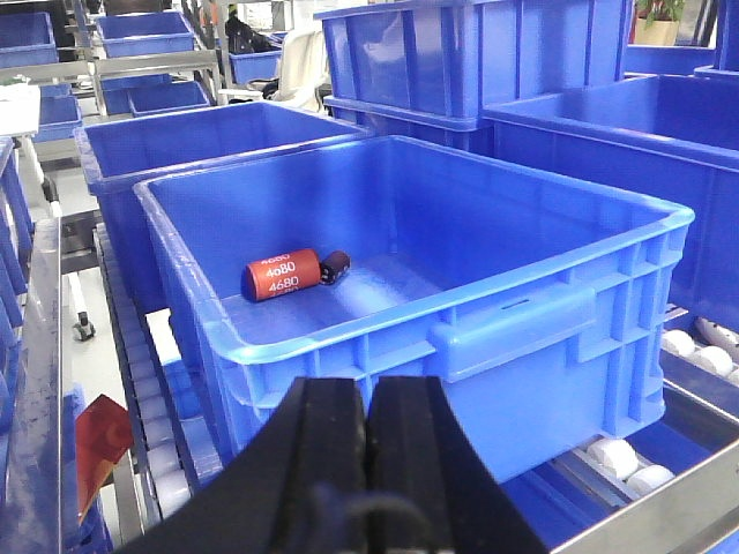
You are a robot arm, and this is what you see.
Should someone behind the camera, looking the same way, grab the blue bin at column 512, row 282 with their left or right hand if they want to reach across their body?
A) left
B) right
A)
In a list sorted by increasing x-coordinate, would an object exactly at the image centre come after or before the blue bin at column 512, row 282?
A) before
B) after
A)
